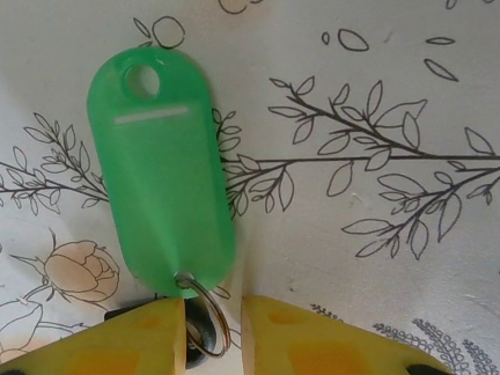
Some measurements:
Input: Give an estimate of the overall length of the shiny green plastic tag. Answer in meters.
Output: 0.048
